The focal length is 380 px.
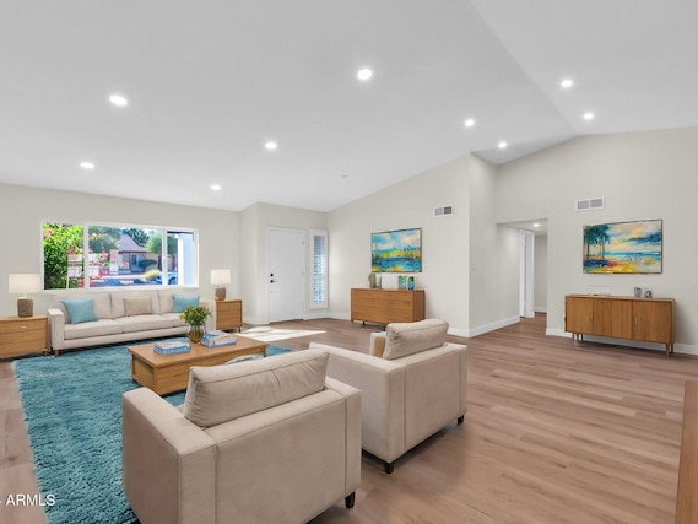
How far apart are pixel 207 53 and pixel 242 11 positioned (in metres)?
0.56

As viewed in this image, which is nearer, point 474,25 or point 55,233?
point 474,25

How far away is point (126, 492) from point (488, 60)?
14.4 feet

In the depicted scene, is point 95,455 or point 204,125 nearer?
point 95,455

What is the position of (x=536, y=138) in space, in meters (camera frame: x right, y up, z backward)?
(2.94, 1.94, -5.86)

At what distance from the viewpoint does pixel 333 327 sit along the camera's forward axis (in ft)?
25.1

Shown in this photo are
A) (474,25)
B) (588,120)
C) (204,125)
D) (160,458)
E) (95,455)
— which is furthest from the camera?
(588,120)

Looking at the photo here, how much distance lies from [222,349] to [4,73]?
2.99 metres

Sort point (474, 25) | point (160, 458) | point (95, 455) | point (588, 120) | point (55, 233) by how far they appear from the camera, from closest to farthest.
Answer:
point (160, 458)
point (95, 455)
point (474, 25)
point (588, 120)
point (55, 233)

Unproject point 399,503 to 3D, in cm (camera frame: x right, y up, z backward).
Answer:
(27, -128, -201)

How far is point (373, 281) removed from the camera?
7813 mm

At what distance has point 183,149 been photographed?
5.06 metres

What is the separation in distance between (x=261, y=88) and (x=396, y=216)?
4.28 meters

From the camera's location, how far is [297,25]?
3.05 m

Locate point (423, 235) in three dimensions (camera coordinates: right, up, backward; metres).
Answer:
(1.43, 0.52, -7.21)

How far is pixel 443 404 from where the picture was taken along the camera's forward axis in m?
2.70

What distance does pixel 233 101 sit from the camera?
4047 mm

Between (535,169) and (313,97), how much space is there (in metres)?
4.46

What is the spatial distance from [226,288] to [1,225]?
3.57 metres

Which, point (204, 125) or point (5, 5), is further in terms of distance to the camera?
point (204, 125)

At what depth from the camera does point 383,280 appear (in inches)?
306

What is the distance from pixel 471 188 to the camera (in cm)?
648

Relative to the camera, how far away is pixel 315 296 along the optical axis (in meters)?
8.96
